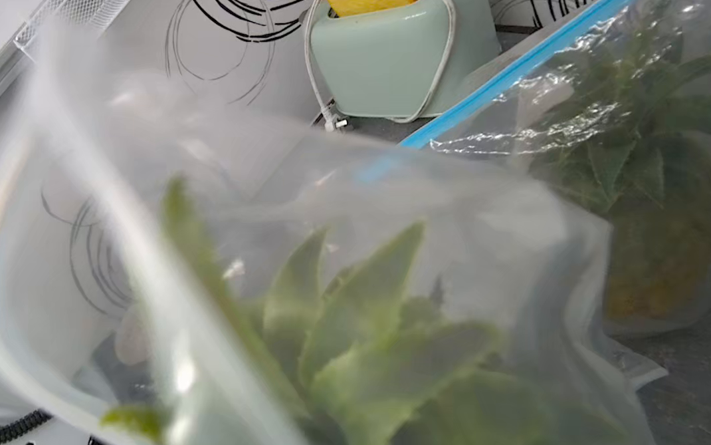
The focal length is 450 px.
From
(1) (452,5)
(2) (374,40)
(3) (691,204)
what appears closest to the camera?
(3) (691,204)

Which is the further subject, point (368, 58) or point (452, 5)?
point (368, 58)

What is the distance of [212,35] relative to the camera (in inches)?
26.48

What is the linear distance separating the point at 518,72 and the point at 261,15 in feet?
1.803

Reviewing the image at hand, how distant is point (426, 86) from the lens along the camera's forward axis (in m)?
0.602

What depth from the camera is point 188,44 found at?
651 mm

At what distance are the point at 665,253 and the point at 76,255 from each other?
694 millimetres

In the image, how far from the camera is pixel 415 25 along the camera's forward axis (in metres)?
0.547

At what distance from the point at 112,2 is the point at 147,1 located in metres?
0.111

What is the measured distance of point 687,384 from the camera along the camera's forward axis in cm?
41.1

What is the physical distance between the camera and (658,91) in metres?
0.277

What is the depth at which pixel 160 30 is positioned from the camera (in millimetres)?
616

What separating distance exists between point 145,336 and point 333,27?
0.583 metres

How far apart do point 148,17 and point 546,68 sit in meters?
0.544

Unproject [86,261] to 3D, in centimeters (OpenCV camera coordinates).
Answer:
(-43.2, 5.7, 63.8)

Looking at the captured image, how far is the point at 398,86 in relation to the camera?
0.621 metres

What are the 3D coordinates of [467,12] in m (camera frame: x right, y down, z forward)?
(0.120, -0.225, 0.566)

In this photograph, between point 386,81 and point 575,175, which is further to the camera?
point 386,81

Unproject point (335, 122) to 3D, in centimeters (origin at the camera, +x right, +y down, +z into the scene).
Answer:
(-3.8, -14.6, 71.1)

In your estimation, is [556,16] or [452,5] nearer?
[452,5]

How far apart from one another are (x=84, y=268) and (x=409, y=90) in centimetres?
54.8

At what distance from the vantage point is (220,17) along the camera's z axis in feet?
2.210

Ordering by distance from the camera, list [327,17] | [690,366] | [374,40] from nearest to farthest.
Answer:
[690,366] → [374,40] → [327,17]
